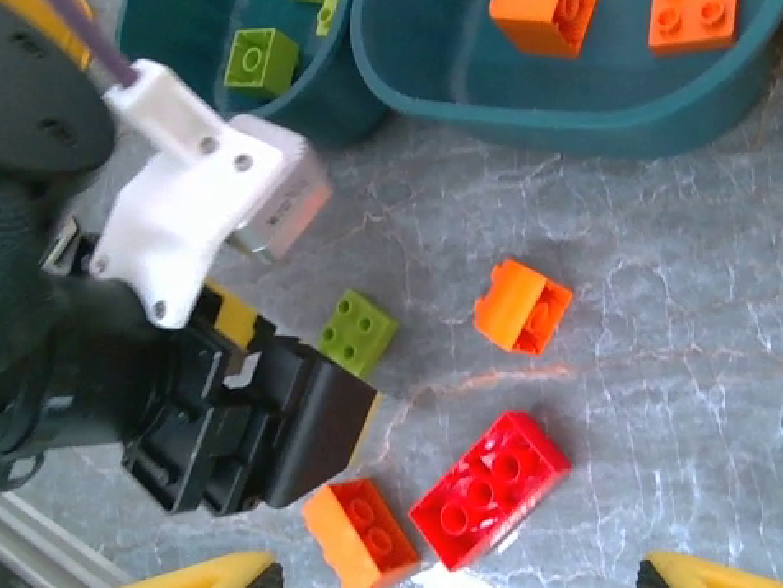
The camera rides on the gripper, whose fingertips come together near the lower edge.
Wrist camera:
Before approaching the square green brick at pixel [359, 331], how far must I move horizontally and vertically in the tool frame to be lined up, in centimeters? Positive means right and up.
[-4.6, -5.8]

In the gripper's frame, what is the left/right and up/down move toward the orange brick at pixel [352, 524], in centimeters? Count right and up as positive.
[-4.5, -12.2]

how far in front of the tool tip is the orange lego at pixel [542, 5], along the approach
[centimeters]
21.7

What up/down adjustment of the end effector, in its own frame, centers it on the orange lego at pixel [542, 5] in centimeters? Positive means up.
8.0

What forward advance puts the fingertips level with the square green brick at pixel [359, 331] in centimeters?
20.7

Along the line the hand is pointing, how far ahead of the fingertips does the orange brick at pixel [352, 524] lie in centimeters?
14.8

